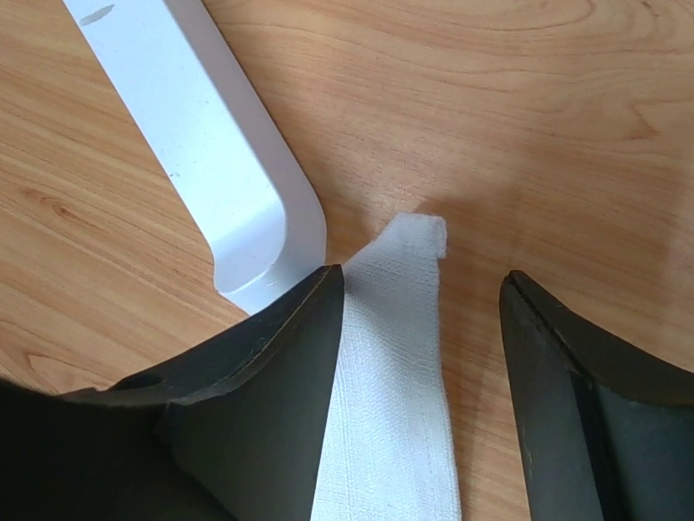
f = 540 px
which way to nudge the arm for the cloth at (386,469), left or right left
